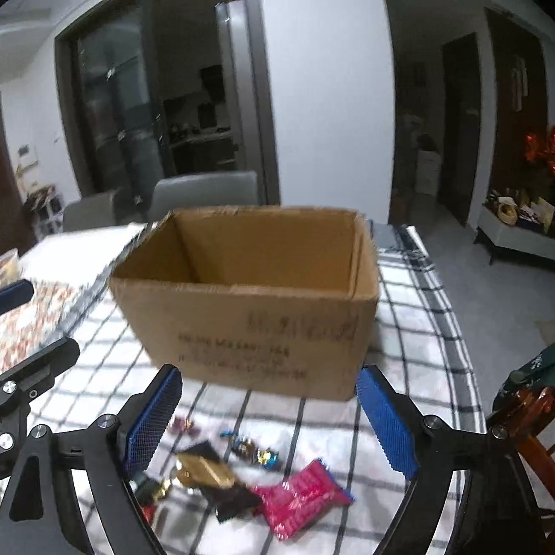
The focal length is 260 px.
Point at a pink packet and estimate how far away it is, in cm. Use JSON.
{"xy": [297, 500], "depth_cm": 16.3}
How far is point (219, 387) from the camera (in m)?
0.290
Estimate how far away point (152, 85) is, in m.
1.101
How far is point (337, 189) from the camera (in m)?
1.278
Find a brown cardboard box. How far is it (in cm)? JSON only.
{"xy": [264, 299], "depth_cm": 17.6}
